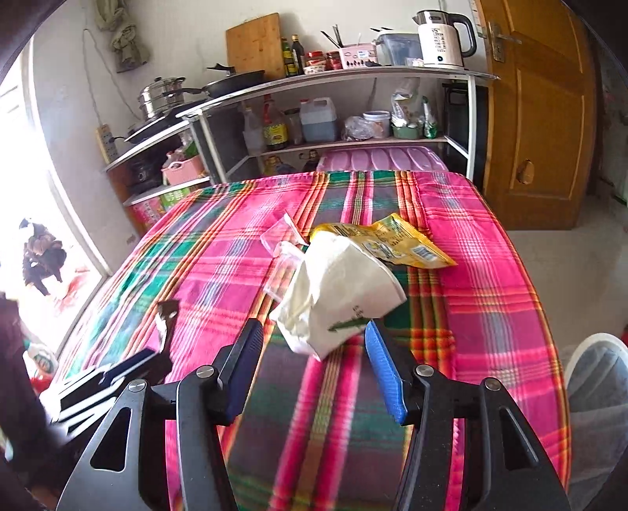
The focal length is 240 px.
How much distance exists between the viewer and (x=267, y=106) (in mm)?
929

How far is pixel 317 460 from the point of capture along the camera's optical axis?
114 mm

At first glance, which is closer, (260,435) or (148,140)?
(260,435)

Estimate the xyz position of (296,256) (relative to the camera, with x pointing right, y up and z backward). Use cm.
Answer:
(-1.3, 0.7, -20.2)

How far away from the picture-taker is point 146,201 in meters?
1.087

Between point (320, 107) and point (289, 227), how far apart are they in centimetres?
93.5

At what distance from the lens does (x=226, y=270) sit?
0.270 m

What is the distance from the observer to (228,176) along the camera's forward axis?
3.119 ft

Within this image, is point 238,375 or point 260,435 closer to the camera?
point 238,375

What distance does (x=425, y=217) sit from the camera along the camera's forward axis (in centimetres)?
26.9

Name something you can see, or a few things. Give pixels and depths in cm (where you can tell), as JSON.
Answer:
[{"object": "sachet", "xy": [167, 318], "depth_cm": 17.7}, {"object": "wooden door", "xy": [542, 118]}, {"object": "yellow snack wrapper", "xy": [393, 242]}, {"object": "crushed white paper cup", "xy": [338, 299], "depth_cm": 16.0}, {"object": "bag liner", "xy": [597, 393]}, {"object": "plaid tablecloth", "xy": [491, 275], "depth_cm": 18.7}]

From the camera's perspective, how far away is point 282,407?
146mm

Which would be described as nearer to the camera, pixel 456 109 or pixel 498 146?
pixel 498 146

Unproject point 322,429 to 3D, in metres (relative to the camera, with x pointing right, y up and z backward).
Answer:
(0.006, -0.106, -0.130)

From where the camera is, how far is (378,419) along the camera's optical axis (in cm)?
12.8

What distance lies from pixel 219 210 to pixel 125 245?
117.7 cm

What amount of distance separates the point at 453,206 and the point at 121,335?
45.9 cm

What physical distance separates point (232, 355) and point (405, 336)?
0.132 meters
